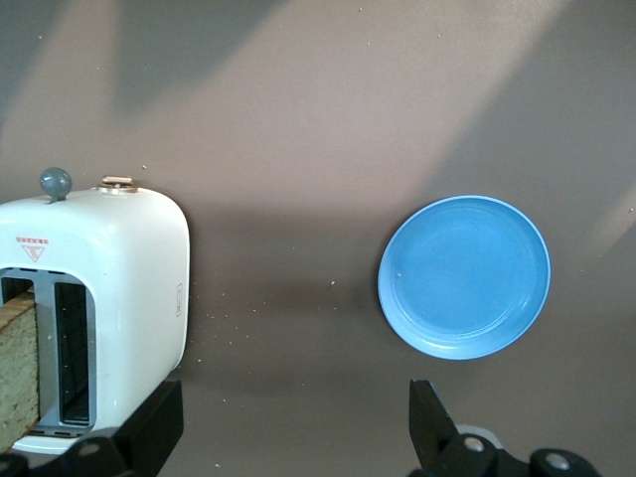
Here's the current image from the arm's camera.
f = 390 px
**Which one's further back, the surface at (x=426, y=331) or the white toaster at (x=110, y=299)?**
The surface at (x=426, y=331), I'd say.

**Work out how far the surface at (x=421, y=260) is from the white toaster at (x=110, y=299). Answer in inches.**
12.9 in

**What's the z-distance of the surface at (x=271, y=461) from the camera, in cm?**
That's 52.5 cm.

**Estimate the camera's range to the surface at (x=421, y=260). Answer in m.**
I'd estimate 0.460 m.

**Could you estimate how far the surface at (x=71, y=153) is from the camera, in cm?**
Somewhere near 44.0 cm.

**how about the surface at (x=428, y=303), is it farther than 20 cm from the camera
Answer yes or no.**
yes

